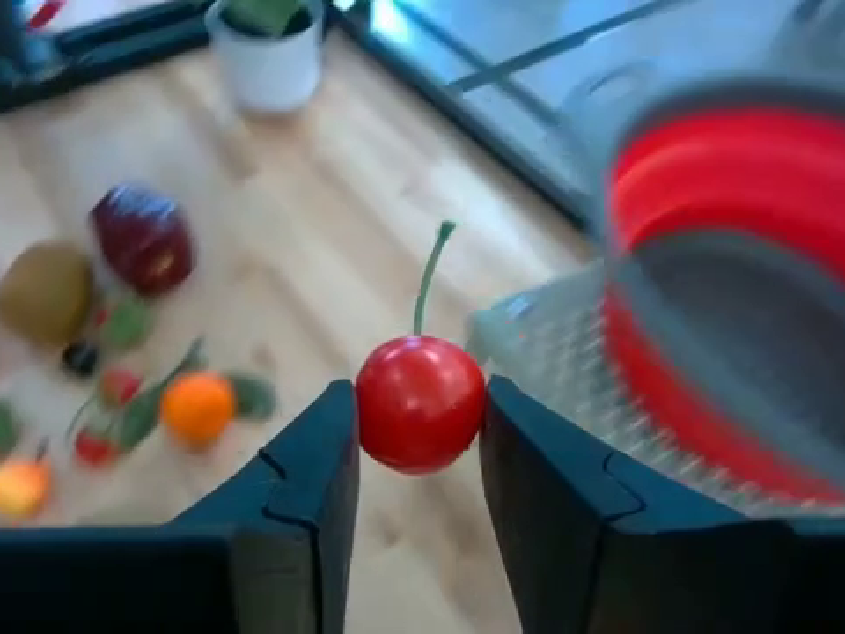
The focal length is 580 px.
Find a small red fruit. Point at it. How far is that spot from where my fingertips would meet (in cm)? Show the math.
Where the fingertips would meet: pixel (431, 413), depth ≈ 10.9 cm
Small red fruit: pixel (94, 449), depth ≈ 34.8 cm
Ahead = object depth − fingertip depth = 34.8 − 10.9 = 23.9 cm
Right of the fingertips ≈ -18.2 cm
Down from the fingertips ≈ 6.3 cm
Straight-line distance = √(ahead² + right² + down²) = √(23.9² + (-18.2)² + 6.3²) = 30.7 cm
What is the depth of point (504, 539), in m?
0.09
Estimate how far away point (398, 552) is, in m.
0.34
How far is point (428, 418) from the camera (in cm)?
9.7
